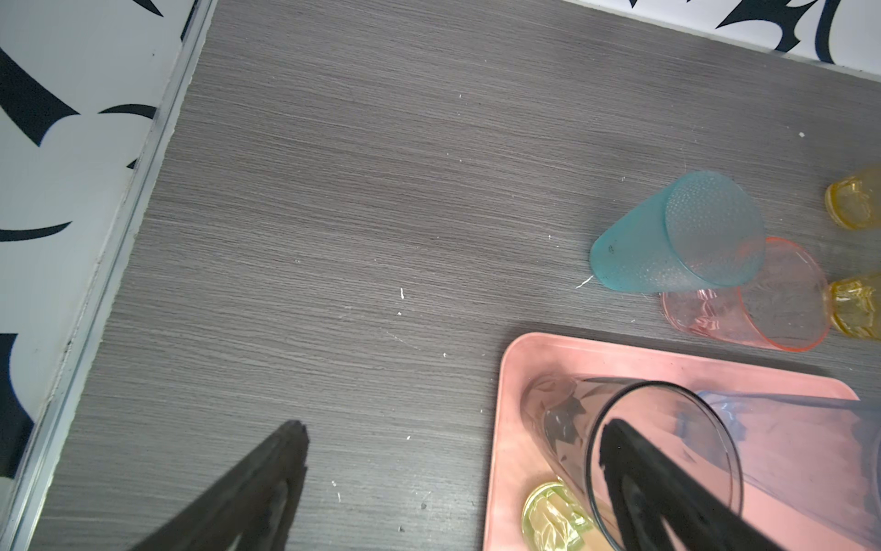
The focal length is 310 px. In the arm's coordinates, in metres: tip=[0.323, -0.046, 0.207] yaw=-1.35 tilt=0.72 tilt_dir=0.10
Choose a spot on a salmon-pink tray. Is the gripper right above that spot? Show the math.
Salmon-pink tray: at (539, 352)
Going straight down, the gripper lands at: (425, 379)
Error right in the picture ≈ 0.108 m
Error up in the picture ≈ 0.022 m
Picture right, in the arm's axes = (cos(yaw), sin(yaw)) = (cos(-1.35), sin(-1.35)) = (0.219, -0.976)
Picture up, in the arm's axes = (-sin(yaw), cos(yaw)) = (0.976, 0.219)
Move = error right × picture right + error up × picture up = 0.108 × (0.219, -0.976) + 0.022 × (0.976, 0.219) = (0.045, -0.101) m
Target = tip + move = (0.323, -0.046) + (0.045, -0.101) = (0.368, -0.147) m
Length of the move = √(0.045² + (-0.101)²) = 0.111 m
Lined up (within 0.02 m)? 0.111 ≥ 0.02, so no
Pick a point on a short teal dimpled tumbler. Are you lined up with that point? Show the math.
Short teal dimpled tumbler: at (686, 242)
Going straight down, the gripper lands at: (425, 379)
Error right in the picture ≈ 0.172 m
Error up in the picture ≈ 0.092 m
Picture right, in the arm's axes = (cos(yaw), sin(yaw)) = (cos(-1.35), sin(-1.35)) = (0.219, -0.976)
Picture up, in the arm's axes = (-sin(yaw), cos(yaw)) = (0.976, 0.219)
Move = error right × picture right + error up × picture up = 0.172 × (0.219, -0.976) + 0.092 × (0.976, 0.219) = (0.127, -0.148) m
Target = tip + move = (0.323, -0.046) + (0.127, -0.148) = (0.450, -0.194) m
Length of the move = √(0.127² + (-0.148)²) = 0.195 m
Lined up (within 0.02 m)? 0.195 ≥ 0.02, so no
